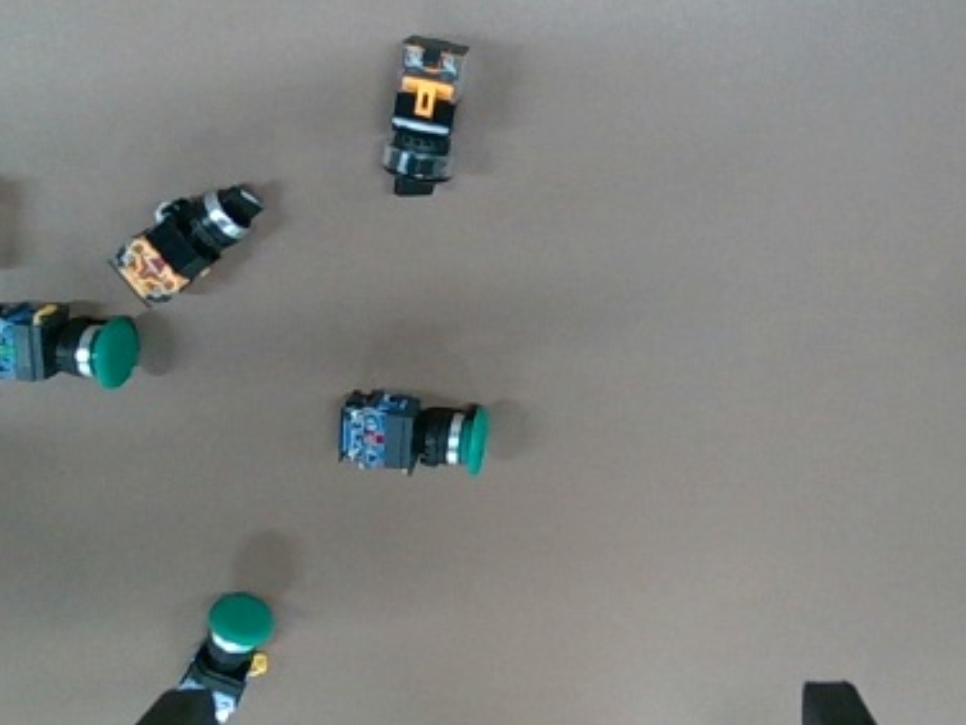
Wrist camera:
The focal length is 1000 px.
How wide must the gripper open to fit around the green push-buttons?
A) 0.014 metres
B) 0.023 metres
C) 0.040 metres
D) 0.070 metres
C
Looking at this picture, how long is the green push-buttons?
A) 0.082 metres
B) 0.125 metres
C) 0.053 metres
A
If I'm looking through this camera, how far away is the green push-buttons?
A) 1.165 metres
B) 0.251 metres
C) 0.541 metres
C
